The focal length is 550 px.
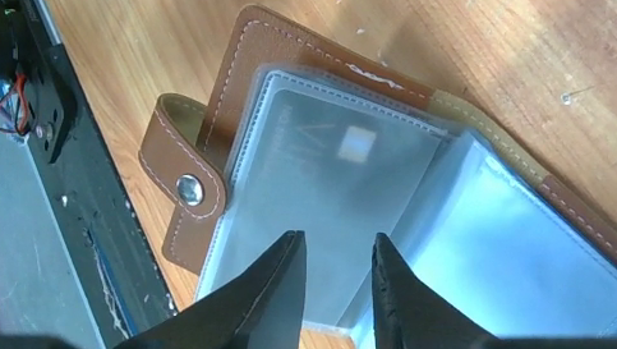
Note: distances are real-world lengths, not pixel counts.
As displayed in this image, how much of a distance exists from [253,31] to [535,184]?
0.288 feet

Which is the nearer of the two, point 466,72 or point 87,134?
point 466,72

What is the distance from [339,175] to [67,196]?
1.054 feet

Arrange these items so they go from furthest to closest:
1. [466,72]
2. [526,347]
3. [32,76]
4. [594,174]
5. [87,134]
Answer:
[32,76] > [87,134] > [466,72] > [594,174] > [526,347]

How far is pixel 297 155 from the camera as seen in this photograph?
15.6 cm

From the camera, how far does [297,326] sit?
0.126m

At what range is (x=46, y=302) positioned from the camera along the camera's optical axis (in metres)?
0.513

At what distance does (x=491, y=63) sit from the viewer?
0.152 metres

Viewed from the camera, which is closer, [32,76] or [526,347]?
[526,347]

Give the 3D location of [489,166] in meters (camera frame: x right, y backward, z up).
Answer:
(0.050, -0.148, 0.002)

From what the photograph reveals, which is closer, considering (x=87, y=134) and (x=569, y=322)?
(x=569, y=322)

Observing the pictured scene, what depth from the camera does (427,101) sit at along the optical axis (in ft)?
0.508

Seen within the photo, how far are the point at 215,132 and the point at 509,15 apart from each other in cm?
9.0

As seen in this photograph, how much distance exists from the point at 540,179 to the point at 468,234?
1.03 inches

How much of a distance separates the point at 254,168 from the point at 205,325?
0.079m

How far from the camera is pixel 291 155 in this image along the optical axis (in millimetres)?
156

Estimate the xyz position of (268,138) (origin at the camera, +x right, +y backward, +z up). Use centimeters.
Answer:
(-1.0, -15.3, 1.0)

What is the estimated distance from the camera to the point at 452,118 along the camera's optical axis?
15.8cm

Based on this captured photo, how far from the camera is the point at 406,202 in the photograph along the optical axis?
165 millimetres

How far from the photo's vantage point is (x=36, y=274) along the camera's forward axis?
1.716 ft

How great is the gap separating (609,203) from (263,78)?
9.4 centimetres

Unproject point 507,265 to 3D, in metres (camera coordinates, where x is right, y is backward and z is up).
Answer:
(0.056, -0.149, -0.025)

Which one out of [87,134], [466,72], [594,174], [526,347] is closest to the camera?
[526,347]
